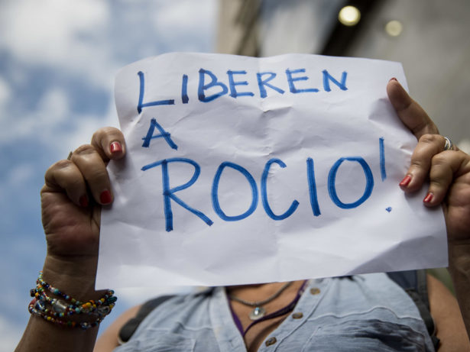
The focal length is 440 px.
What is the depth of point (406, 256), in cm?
35.3
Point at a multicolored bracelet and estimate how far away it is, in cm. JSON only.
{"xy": [66, 308], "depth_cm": 36.8}
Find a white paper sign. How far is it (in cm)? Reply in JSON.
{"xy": [262, 175], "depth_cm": 38.0}
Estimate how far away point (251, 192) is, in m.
0.376
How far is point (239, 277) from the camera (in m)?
0.350
